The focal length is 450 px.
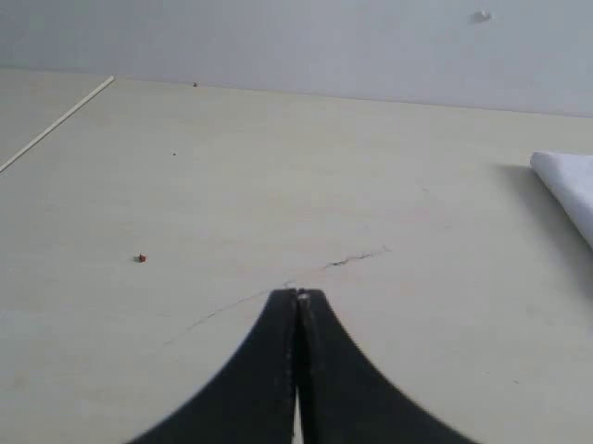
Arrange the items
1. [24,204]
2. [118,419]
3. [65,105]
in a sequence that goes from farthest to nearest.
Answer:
1. [65,105]
2. [24,204]
3. [118,419]

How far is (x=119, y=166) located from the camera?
1.651 ft

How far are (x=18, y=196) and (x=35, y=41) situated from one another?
36.1 centimetres

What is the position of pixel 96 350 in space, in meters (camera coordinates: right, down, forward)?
(-0.134, 0.101, 0.312)

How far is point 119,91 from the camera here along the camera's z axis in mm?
672

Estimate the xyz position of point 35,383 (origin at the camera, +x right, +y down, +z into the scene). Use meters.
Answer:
(-0.164, 0.115, 0.291)

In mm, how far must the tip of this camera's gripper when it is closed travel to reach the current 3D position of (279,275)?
256

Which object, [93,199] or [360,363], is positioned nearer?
[360,363]

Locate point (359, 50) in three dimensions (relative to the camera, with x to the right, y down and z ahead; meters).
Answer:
(0.090, -0.209, 0.633)

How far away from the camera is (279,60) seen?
0.658 metres

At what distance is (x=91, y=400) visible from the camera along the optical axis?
283mm

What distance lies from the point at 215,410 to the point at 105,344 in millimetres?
285

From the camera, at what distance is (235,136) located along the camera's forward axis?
57.0 cm

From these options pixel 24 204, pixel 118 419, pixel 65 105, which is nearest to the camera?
pixel 118 419

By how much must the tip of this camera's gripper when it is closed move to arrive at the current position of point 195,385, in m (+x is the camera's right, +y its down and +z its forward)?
(-0.065, 0.086, 0.173)

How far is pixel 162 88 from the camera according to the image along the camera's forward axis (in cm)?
68.7

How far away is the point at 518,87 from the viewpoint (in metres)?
0.633

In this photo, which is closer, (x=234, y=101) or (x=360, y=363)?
(x=360, y=363)

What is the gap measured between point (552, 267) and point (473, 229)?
71mm

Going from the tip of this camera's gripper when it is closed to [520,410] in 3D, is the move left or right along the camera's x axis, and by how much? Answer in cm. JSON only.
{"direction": "right", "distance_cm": 13.8}

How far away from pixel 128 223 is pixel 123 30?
372 mm

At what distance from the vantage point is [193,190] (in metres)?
0.470

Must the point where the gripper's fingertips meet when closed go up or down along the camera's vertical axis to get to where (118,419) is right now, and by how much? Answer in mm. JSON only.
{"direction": "down", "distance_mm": 98}

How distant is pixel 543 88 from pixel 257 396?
682mm

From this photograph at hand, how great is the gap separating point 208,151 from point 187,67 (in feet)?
0.704

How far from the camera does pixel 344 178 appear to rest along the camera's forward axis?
0.496 meters
